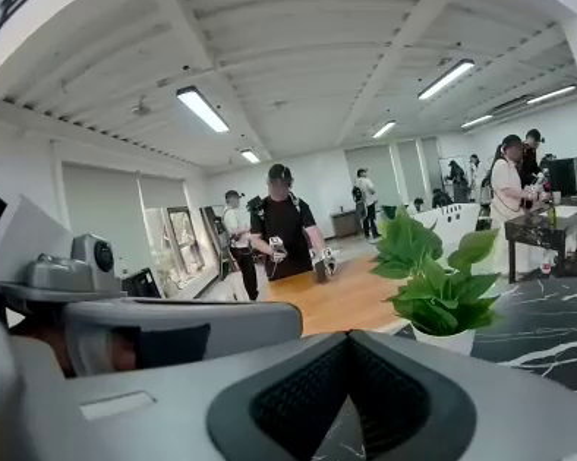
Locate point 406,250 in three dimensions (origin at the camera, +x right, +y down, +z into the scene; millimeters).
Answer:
(203, 37, 347)

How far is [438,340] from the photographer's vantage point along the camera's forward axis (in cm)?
24.8

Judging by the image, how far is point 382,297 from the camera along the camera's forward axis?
1.074m

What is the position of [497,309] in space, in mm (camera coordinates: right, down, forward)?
(436, 182, 326)

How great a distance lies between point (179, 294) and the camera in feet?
12.997

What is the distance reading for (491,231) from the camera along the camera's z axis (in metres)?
0.253

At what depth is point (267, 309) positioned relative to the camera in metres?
0.112

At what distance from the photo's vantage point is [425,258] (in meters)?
0.311

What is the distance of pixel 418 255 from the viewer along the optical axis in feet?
1.094

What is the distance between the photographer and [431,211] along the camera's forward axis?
326.3 centimetres

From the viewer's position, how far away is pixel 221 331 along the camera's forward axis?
9.7cm
